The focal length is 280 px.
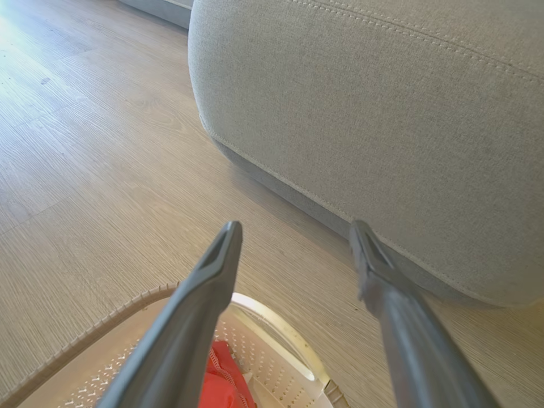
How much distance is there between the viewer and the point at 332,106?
28.6cm

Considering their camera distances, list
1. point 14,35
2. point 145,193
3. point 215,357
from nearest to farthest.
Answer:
point 215,357
point 145,193
point 14,35

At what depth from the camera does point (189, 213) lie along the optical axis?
0.525 meters

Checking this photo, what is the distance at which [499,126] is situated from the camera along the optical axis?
0.196 meters

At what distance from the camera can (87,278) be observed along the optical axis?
0.441 meters

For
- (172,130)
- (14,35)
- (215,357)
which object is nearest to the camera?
(215,357)

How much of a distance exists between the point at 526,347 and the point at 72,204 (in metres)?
0.780

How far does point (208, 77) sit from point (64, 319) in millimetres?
385

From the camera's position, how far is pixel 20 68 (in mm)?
847

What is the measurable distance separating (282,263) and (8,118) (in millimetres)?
739

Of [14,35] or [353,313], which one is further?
[14,35]

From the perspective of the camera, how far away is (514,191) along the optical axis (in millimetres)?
208

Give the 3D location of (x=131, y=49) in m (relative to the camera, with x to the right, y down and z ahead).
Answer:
(-0.471, -0.518, 0.958)

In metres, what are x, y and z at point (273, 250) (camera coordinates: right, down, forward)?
(0.003, 0.078, 0.475)

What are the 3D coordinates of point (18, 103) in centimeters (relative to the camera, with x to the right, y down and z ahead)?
(-63.2, -25.0, 72.8)

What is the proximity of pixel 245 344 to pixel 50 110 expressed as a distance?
0.764 meters

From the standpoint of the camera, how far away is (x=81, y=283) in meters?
0.434

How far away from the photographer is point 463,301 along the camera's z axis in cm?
32.9

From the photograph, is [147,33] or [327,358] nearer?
[327,358]

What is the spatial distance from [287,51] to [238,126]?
0.146 meters

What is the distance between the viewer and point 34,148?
2.051 ft

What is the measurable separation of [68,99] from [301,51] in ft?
2.411

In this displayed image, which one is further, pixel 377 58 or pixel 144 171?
pixel 144 171
